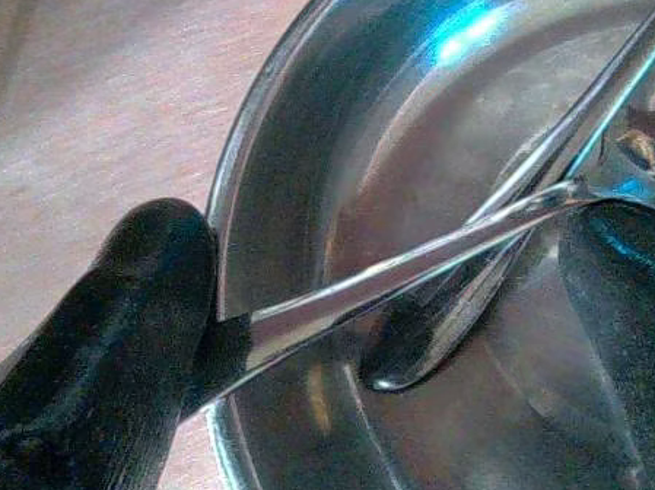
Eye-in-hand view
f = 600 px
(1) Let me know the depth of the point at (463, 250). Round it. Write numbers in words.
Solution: eleven centimetres
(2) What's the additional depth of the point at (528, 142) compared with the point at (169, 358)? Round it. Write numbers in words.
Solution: five centimetres
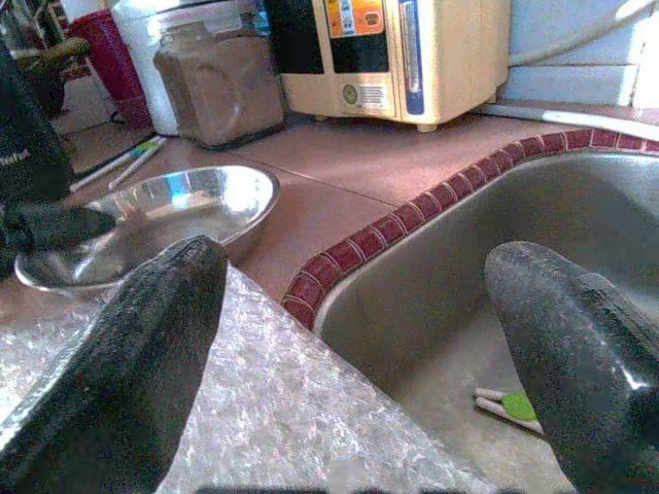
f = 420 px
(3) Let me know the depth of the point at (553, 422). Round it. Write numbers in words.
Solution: seven centimetres
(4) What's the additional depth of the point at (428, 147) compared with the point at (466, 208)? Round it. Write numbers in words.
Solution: six centimetres
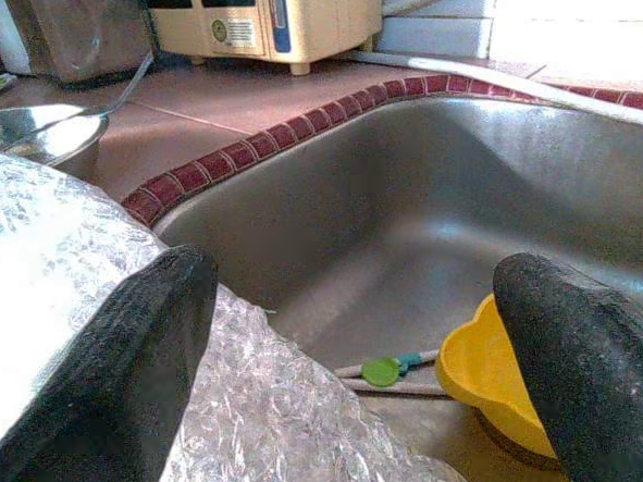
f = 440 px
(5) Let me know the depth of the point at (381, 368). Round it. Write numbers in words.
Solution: thirty-two centimetres
